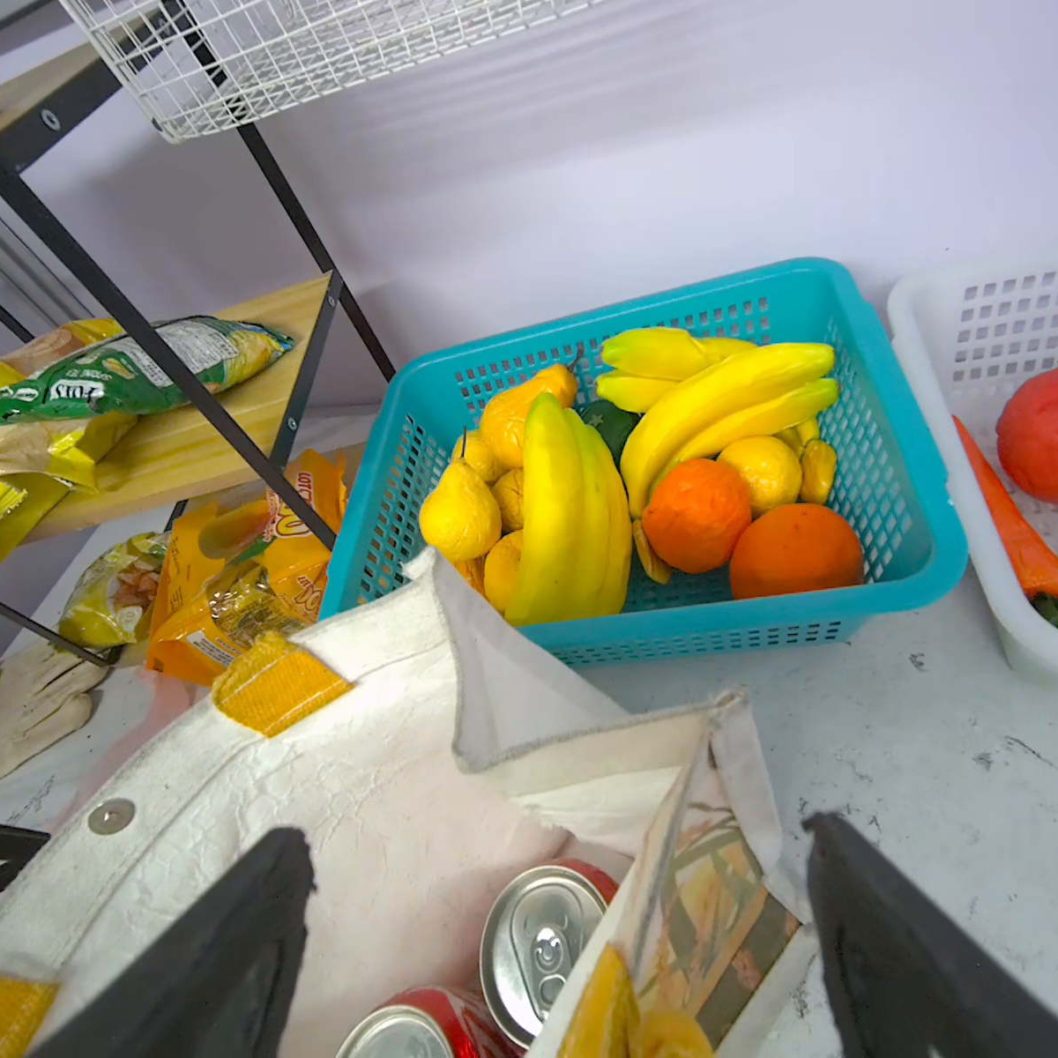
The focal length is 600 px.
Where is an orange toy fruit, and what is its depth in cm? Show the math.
Pixel: (696, 516)
Opposite edges: (669, 564), (724, 467)
Apparent span = √((724 - 669)² + (564 - 467)²) = 112 px
Real span ≈ 6.7 cm
Distance = focal length × real span / apparent span = 600 × 6.7 / 112 = 35.9 cm
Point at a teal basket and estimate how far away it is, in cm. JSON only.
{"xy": [797, 299], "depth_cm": 42.5}
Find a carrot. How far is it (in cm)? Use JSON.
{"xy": [1038, 567], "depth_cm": 31.7}
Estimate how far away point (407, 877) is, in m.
0.270
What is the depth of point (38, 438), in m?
0.347
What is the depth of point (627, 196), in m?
0.447
